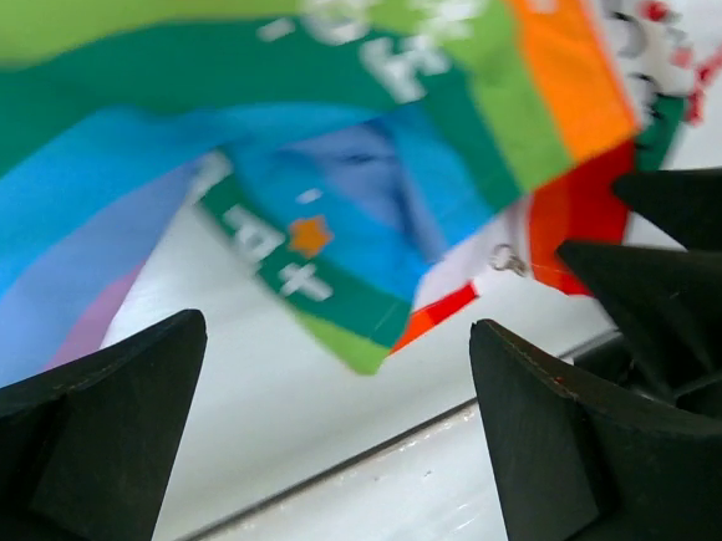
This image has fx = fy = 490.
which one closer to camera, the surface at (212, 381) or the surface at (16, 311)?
the surface at (16, 311)

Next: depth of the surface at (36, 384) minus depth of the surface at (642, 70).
-19.1cm

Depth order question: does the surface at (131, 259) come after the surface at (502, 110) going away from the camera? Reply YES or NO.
NO

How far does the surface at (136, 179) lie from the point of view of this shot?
21.5cm

